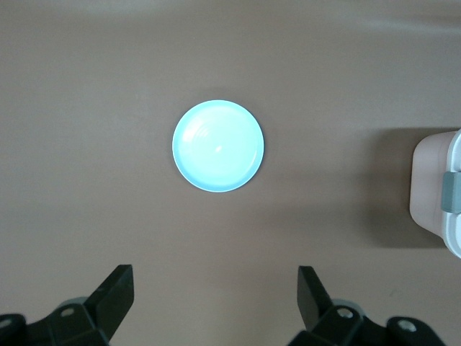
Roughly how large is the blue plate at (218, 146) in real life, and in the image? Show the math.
True size ≈ 18.6 cm
Edge pixels: (218, 100), (218, 192)
Size in pixels = 192 - 100 = 92 px
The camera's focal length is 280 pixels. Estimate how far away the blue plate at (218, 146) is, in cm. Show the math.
Depth = focal length * true size / size in pixels = 280 * 18.6 / 92 = 56.6 cm
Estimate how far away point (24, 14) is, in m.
0.560
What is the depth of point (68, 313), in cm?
10.4
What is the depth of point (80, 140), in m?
0.585
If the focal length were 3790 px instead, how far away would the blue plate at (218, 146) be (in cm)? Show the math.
Depth = focal length * true size / size in pixels = 3790 * 18.6 / 92 = 766.2 cm
